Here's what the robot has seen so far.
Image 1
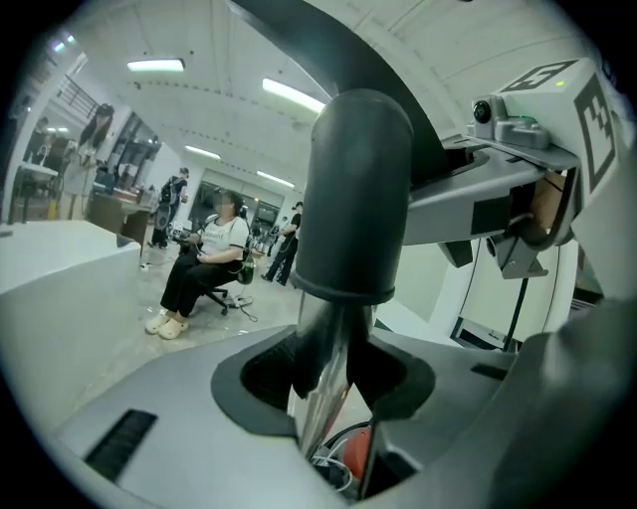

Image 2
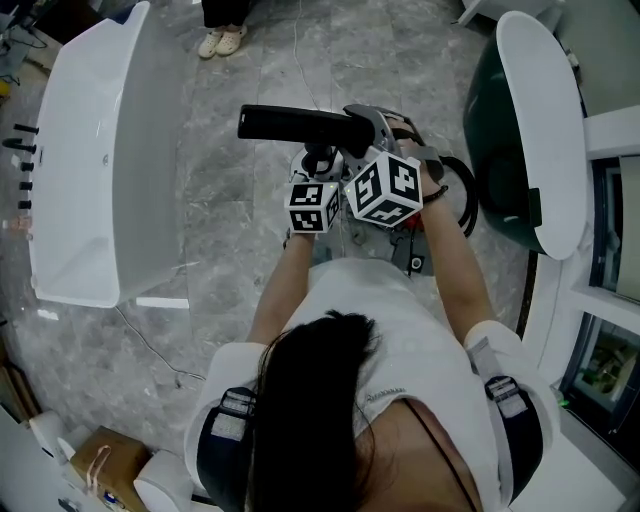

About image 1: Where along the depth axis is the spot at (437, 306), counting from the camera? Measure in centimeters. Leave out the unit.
117
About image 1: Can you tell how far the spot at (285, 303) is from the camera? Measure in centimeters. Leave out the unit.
213
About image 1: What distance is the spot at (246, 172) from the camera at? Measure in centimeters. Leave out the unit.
459
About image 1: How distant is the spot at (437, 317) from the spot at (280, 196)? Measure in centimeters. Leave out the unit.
527
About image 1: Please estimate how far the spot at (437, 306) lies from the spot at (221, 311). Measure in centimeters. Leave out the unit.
211
